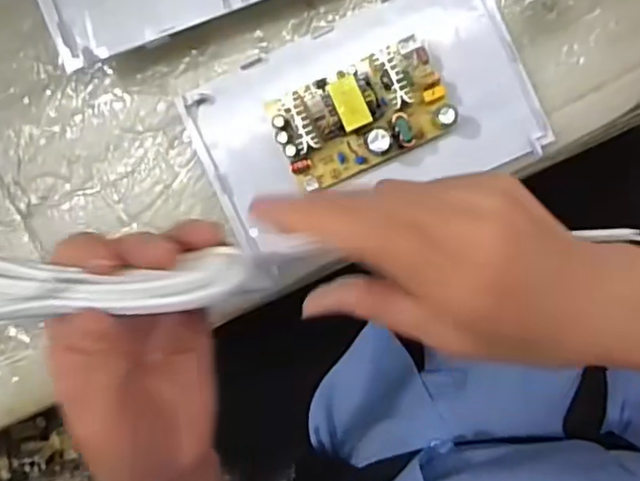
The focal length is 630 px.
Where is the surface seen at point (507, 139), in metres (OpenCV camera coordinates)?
(0.113, -0.061, 0.373)

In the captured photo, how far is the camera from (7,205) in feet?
1.320

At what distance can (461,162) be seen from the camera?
376mm

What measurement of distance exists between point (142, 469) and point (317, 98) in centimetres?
21.5

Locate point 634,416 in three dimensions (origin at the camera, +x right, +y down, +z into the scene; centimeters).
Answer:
(23.5, 13.1, 47.5)

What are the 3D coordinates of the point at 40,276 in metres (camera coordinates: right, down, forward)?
(-0.109, 0.014, 0.247)

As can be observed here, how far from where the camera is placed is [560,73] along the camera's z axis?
36.8 cm

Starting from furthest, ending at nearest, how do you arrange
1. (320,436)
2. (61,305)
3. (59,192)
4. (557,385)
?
(320,436)
(557,385)
(59,192)
(61,305)

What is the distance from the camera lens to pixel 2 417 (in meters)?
0.428

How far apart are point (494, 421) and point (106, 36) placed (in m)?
0.368

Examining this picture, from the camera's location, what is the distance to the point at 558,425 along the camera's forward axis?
455mm

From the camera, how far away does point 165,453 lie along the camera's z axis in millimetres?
291

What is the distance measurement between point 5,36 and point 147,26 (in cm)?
11.2

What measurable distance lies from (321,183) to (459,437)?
22.3 centimetres

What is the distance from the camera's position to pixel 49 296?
0.242 metres

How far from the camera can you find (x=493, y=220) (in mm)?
242

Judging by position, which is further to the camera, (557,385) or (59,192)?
(557,385)

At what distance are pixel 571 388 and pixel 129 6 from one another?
0.389 meters

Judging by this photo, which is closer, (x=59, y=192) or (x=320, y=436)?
(x=59, y=192)

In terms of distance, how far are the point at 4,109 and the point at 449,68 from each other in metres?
0.281

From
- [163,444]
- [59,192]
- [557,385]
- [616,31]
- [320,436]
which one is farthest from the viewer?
[320,436]

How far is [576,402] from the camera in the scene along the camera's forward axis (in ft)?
1.503

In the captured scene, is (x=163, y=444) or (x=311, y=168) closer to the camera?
(x=163, y=444)
